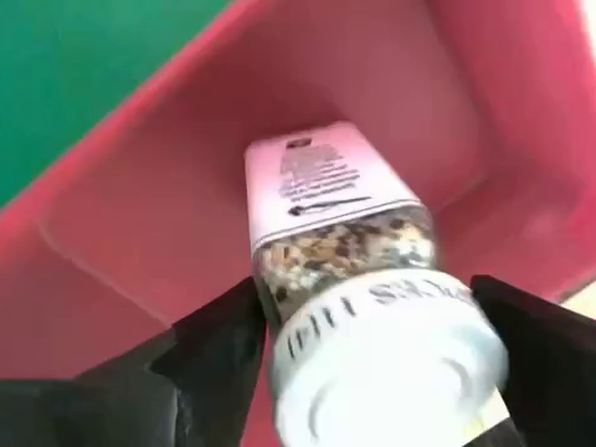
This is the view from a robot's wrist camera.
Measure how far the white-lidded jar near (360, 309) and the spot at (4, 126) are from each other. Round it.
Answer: 14cm
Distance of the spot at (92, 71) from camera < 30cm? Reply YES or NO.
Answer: YES
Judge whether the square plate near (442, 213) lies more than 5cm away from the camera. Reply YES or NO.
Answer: not in frame
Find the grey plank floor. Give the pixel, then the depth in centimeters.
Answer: not in frame
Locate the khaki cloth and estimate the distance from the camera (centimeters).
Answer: no khaki cloth in this image
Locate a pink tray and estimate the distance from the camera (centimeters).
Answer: (517, 137), 15cm
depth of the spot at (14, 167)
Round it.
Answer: 15cm
